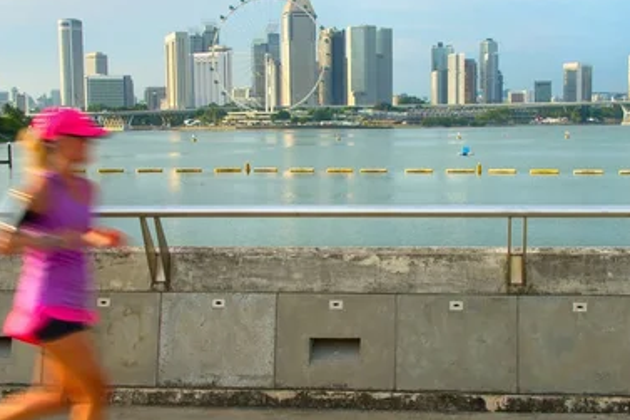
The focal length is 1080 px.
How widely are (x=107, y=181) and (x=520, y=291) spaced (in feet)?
215

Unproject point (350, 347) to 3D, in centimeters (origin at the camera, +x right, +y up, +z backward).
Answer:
(23, -89, -698)

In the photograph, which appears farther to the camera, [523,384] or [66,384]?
[523,384]

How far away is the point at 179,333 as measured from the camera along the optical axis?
23.2 ft

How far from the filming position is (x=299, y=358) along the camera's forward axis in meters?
6.91

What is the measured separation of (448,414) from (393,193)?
49512mm

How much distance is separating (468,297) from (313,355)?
3.51 feet

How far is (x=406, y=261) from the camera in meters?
7.03

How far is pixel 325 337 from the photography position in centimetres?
697

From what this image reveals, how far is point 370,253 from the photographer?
7093mm

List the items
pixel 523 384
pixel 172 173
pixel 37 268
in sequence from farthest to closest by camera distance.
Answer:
pixel 172 173 → pixel 523 384 → pixel 37 268

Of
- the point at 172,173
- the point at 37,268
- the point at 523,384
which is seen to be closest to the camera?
the point at 37,268

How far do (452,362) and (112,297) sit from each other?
2288 millimetres

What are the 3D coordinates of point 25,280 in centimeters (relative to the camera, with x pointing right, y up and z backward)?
(-128, -31, -481)

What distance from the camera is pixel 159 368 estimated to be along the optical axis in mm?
6995

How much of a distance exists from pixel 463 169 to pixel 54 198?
7471 cm

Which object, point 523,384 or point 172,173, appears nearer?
point 523,384

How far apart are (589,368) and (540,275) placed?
668mm

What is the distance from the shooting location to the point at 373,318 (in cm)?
694

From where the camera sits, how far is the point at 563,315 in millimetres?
6752

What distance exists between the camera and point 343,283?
707cm

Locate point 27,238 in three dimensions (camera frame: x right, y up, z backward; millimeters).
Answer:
(-1219, -121, -4620)
